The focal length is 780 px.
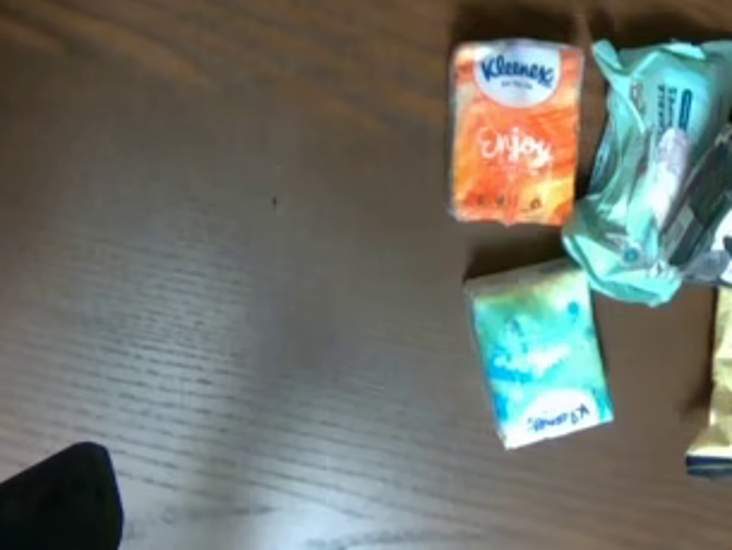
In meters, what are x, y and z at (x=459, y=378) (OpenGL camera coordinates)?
(0.045, -0.048, -0.367)

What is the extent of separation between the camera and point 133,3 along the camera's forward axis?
0.320m

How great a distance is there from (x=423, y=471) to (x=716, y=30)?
24.8 cm

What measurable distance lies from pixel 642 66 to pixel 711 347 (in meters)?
0.149

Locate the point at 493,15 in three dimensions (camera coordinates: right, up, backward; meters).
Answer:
(0.055, 0.112, -0.325)

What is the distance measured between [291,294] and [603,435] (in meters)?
0.167

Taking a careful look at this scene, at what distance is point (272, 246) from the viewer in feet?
1.140

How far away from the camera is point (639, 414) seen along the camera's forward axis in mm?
377

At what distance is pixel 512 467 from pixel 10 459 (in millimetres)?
223

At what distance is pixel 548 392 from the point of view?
0.336 m

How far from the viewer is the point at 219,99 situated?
331 mm

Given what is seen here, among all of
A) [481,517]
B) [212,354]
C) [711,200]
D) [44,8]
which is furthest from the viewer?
[481,517]

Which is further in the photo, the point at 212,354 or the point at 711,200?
the point at 212,354

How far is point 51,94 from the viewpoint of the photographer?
1.078 ft

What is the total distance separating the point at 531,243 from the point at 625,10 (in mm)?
113

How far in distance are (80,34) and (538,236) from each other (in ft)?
0.686

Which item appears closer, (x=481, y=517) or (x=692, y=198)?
(x=692, y=198)

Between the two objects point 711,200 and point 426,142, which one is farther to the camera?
point 426,142

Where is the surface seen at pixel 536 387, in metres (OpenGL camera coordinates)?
(0.074, -0.049, -0.335)

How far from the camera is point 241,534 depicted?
1.252ft

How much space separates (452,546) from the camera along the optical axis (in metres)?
0.390

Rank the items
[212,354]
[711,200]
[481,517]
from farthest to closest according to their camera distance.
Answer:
[481,517], [212,354], [711,200]

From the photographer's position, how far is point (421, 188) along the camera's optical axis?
344 millimetres
